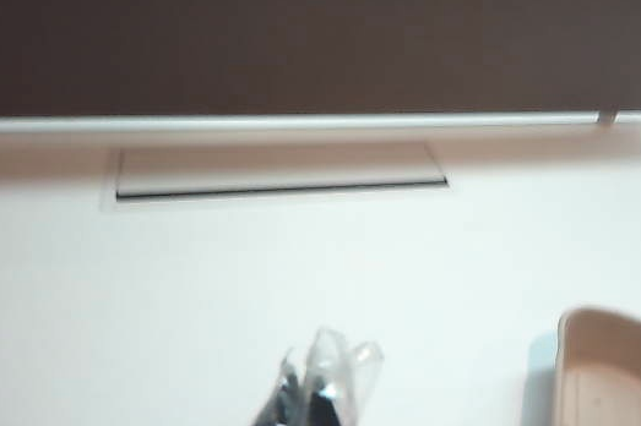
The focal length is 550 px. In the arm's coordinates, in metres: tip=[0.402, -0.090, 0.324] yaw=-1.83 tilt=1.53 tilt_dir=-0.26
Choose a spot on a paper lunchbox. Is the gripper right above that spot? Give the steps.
Paper lunchbox: pixel (622, 399)
Where the gripper would land: below the picture
Offset right in the picture: about 0.248 m
Offset up in the picture: about 0.229 m
Picture right, in the arm's axes = (cos(yaw), sin(yaw)) = (cos(-1.83), sin(-1.83)) = (-0.256, -0.967)
Picture up, in the arm's axes = (-sin(yaw), cos(yaw)) = (0.967, -0.256)
Move = offset right * picture right + offset up * picture up = 0.248 * (-0.256, -0.967) + 0.229 * (0.967, -0.256) = (0.158, -0.298) m
Goal = tip + move = (0.402, -0.090) + (0.158, -0.298) = (0.560, -0.388) m
Distance to move = sqrt(0.158^2 + (-0.298)^2) = 0.337 m
Lined up (within 0.02 m)? 0.337 >= 0.02, so no
